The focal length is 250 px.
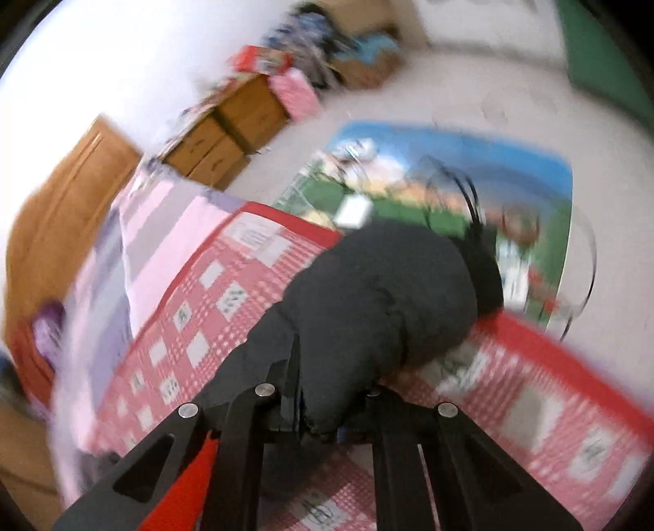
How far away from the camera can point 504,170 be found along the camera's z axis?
0.345 m

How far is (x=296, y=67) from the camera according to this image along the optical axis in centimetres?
156.0

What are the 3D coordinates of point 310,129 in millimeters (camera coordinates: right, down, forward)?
(-71, -1031, 1550)

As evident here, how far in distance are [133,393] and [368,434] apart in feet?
1.488

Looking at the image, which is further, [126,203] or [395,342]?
[126,203]

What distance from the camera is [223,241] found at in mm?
389

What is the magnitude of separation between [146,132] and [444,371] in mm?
1966

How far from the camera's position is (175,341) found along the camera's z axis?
325 millimetres

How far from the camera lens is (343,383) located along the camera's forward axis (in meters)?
0.072

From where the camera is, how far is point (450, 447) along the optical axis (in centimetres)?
4.7

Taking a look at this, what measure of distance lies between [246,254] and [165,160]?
1335mm

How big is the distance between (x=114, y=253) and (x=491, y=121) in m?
1.968

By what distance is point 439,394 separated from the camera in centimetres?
15.2

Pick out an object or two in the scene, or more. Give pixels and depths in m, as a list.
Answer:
- colourful mat (449, 163): 0.412 m
- red checked blanket (204, 306): 0.329 m
- wooden cabinet (229, 135): 1.468 m

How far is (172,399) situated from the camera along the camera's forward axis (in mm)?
269

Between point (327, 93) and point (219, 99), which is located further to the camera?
point (327, 93)

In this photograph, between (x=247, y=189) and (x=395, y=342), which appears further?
(x=247, y=189)

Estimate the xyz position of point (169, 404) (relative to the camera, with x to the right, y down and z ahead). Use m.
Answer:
(-0.208, 0.176, 0.268)
